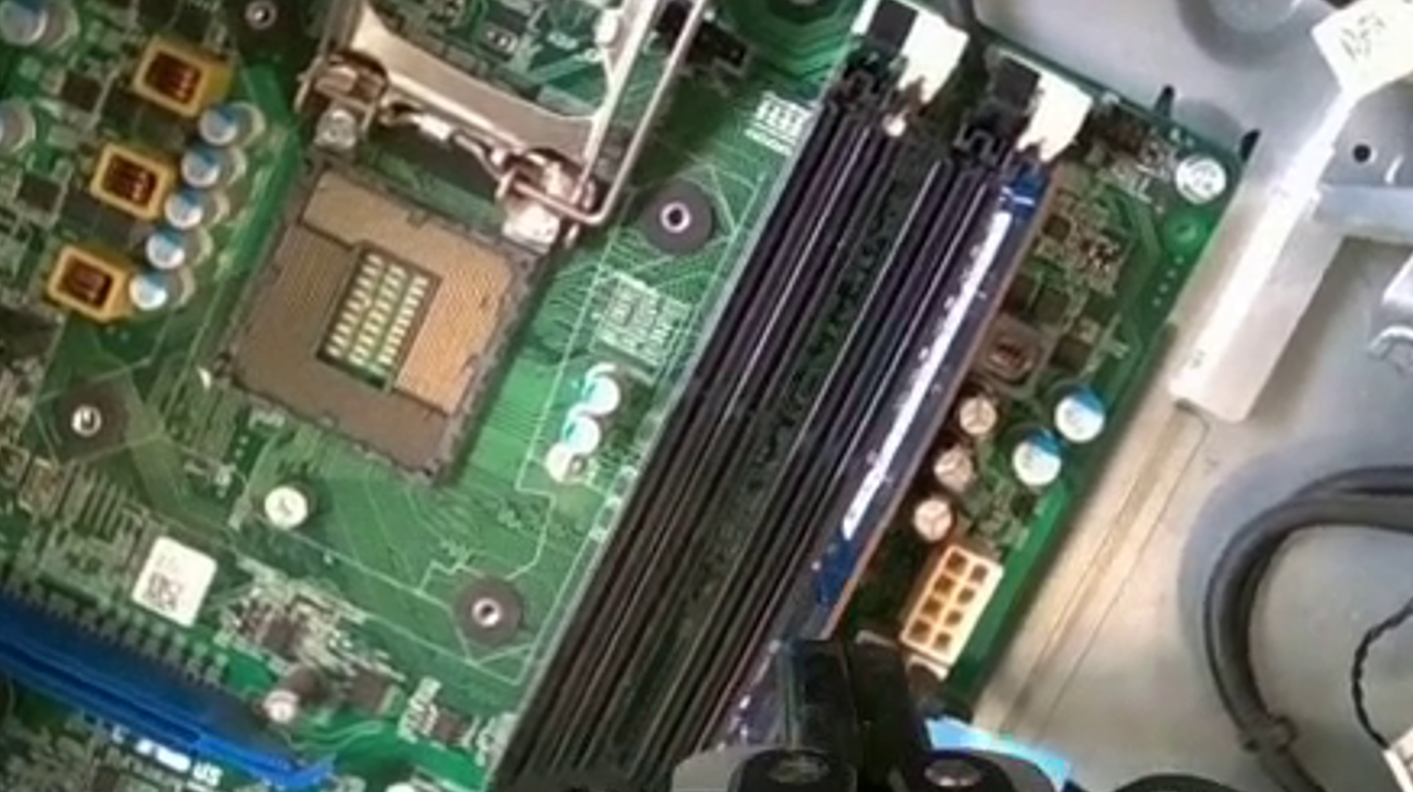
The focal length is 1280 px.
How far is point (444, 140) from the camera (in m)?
0.20
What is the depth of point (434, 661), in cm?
22.1
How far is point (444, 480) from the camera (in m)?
0.21
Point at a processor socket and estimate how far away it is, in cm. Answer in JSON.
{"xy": [379, 305], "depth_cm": 21.2}
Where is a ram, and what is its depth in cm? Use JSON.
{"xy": [955, 341], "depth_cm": 18.8}
